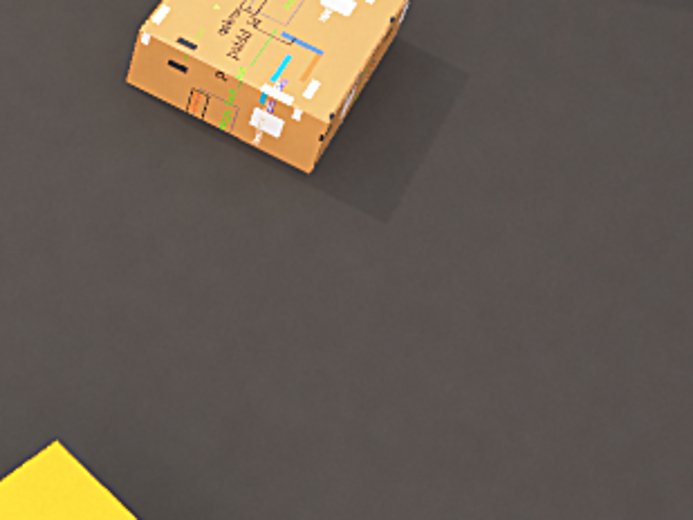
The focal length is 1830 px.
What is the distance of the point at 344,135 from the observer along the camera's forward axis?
642 mm

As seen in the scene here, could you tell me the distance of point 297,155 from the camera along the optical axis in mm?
621

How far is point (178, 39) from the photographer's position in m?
0.611

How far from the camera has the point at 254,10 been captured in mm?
630

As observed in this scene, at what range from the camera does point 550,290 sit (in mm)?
622

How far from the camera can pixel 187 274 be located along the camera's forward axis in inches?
22.97

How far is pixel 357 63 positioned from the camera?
0.627m

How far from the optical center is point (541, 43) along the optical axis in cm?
70.1

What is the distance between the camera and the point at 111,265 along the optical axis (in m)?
0.577
